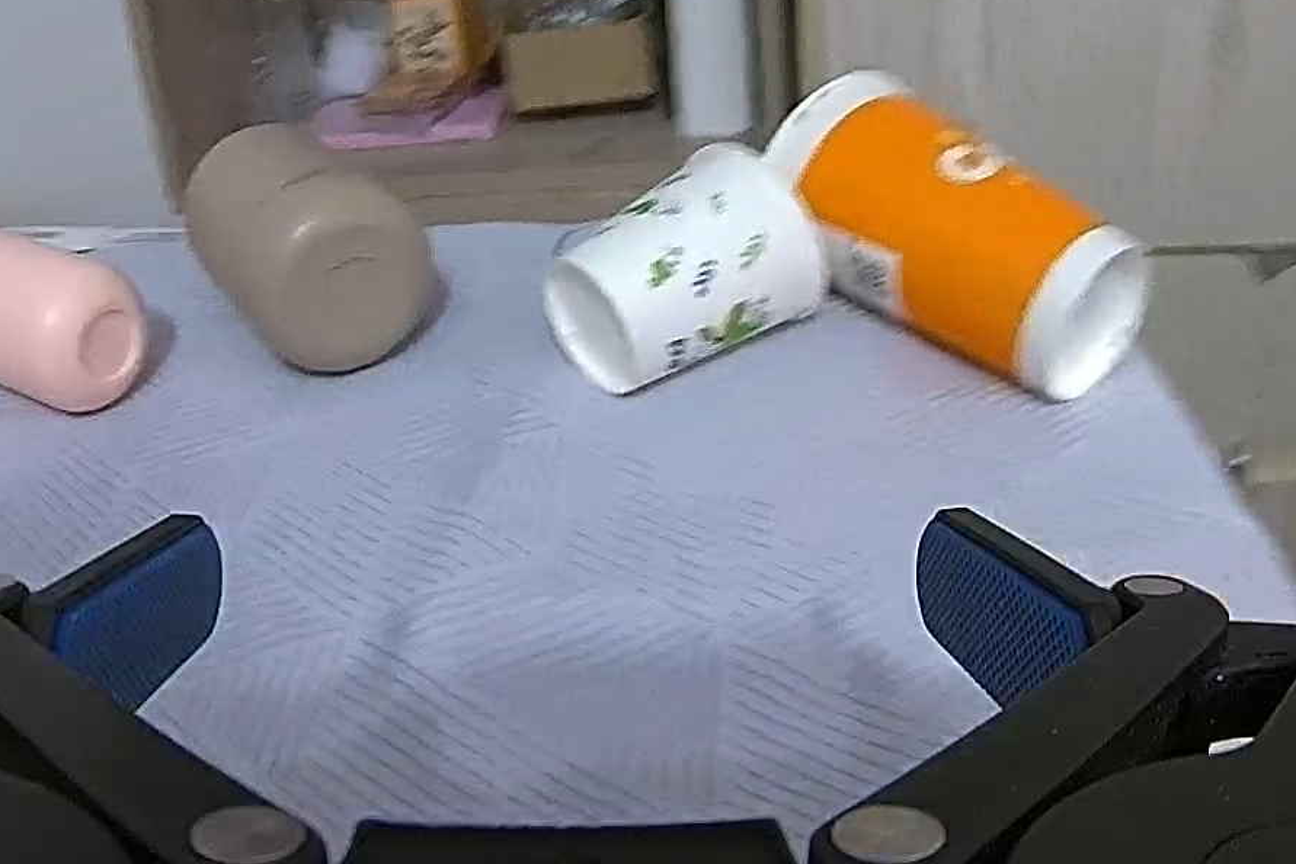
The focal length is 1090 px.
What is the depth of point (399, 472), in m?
0.351
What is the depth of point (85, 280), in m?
0.386
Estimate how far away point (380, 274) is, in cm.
39.3
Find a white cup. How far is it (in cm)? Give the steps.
Location: (703, 264)
Edges: (549, 321), (803, 210)
Size in pixels = sqrt((803 - 549)**2 + (321 - 210)**2) = 277 px
Actual size ~ 10.0 cm
Distance from the camera = focal length * actual size / size in pixels = 1090 * 10.0 / 277 = 39.4 cm
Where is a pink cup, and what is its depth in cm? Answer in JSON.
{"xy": [48, 323], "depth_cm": 37.7}
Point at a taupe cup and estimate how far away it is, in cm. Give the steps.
Location: (314, 250)
Edges: (239, 310), (374, 182)
Size in pixels = sqrt((374 - 239)**2 + (310 - 182)**2) = 186 px
Actual size ~ 7.1 cm
Distance from the camera = focal length * actual size / size in pixels = 1090 * 7.1 / 186 = 41.6 cm
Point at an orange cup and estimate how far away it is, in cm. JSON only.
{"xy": [937, 232], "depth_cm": 35.7}
